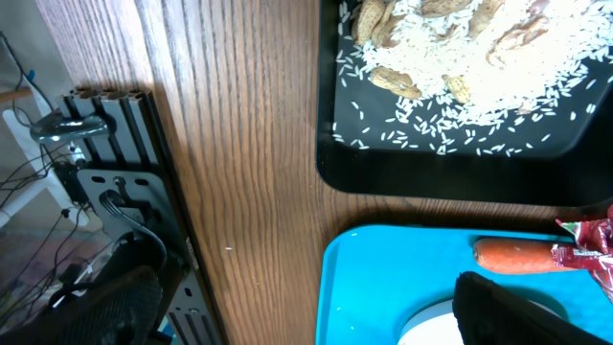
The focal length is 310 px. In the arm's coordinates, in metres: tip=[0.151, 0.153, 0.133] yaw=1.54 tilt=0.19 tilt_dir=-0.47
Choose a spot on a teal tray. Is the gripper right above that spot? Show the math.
Teal tray: pixel (395, 266)
Going straight down, the gripper lands at: (321, 126)
Error right in the image ~ 0.077 m
Error up in the image ~ -0.168 m
Image right, in the arm's axes = (cos(yaw), sin(yaw)) = (cos(1.54), sin(1.54)) = (0.031, 1.000)
Image up, in the arm's axes = (-sin(yaw), cos(yaw)) = (-1.000, 0.031)
Move = error right * image right + error up * image up = 0.077 * (0.031, 1.000) + (-0.168) * (-1.000, 0.031) = (0.170, 0.072) m
Goal = tip + move = (0.151, 0.153) + (0.170, 0.072) = (0.321, 0.225) m
Distance to move = sqrt(0.170**2 + 0.072**2) = 0.185 m
Lined up (within 0.02 m)? 0.185 >= 0.02, so no
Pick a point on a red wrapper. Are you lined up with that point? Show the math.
Red wrapper: pixel (590, 255)
Going straight down, the gripper lands at: (321, 126)
Error right in the image ~ 0.196 m
Error up in the image ~ -0.090 m
Image right, in the arm's axes = (cos(yaw), sin(yaw)) = (cos(1.54), sin(1.54)) = (0.031, 1.000)
Image up, in the arm's axes = (-sin(yaw), cos(yaw)) = (-1.000, 0.031)
Move = error right * image right + error up * image up = 0.196 * (0.031, 1.000) + (-0.090) * (-1.000, 0.031) = (0.096, 0.193) m
Goal = tip + move = (0.151, 0.153) + (0.096, 0.193) = (0.247, 0.346) m
Distance to move = sqrt(0.096**2 + 0.193**2) = 0.216 m
Lined up (within 0.02 m)? 0.216 >= 0.02, so no
